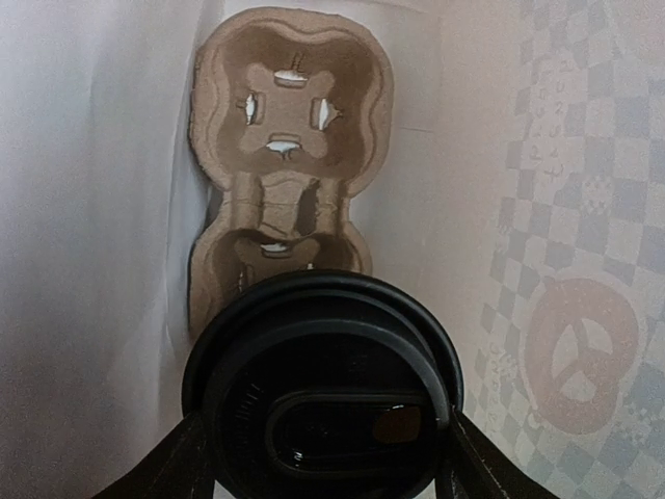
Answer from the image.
<question>which one is more distant the surface at <381, 398> or the surface at <155, 465>
Use a full sentence.</question>
<answer>Of the two, the surface at <381, 398> and the surface at <155, 465>, the farther is the surface at <381, 398>.</answer>
<question>which one is more distant the surface at <372, 424> or the surface at <139, 481>
Use a full sentence.</question>
<answer>Of the two, the surface at <372, 424> and the surface at <139, 481>, the farther is the surface at <372, 424>.</answer>
<question>Distance of the surface at <372, 424> relative to the surface at <155, 465>? (in cm) Use a full sentence.</question>
<answer>Measured point to point, the surface at <155, 465> and the surface at <372, 424> are 5.6 centimetres apart.</answer>
<question>From where this photo was taken, how far away is the surface at <324, 335>? (in cm) Use a full sentence.</question>
<answer>In this image, the depth of the surface at <324, 335> is roughly 8.6 centimetres.</answer>
